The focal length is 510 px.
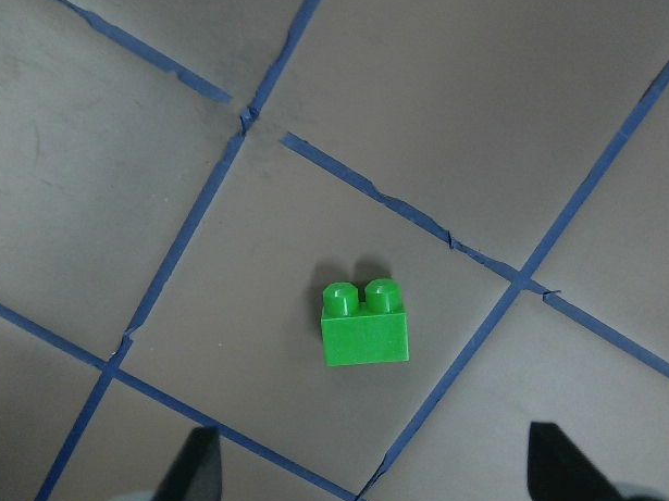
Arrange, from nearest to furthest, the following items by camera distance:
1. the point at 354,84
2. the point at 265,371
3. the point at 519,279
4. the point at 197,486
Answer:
the point at 197,486, the point at 354,84, the point at 519,279, the point at 265,371

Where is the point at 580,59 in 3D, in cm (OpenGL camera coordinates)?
(17.0, 13.2, -35.0)

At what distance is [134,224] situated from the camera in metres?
0.389

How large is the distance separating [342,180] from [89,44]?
0.204m

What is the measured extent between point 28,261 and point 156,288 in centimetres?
10.3

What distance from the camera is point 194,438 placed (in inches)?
5.39

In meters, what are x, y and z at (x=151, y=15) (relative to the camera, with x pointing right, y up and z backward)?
(-0.127, 0.164, -0.353)

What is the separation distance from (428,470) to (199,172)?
1.015ft

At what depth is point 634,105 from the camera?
1.167 feet

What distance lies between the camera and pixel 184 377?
0.418m

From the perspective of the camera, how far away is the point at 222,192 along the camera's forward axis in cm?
38.0

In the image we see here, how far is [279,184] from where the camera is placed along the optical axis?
37.7 centimetres

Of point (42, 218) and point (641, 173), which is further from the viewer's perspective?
point (42, 218)

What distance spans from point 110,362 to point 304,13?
1.024 ft

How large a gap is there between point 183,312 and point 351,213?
157mm

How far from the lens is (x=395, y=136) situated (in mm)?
366

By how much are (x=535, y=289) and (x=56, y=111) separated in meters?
0.383

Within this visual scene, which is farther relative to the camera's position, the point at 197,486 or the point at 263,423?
the point at 263,423

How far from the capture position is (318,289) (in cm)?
39.5

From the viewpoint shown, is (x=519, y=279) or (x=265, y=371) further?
(x=265, y=371)

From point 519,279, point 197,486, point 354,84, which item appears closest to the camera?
point 197,486

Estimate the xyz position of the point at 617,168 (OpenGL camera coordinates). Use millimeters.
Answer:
(205, 59, -366)

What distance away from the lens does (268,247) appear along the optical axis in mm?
389
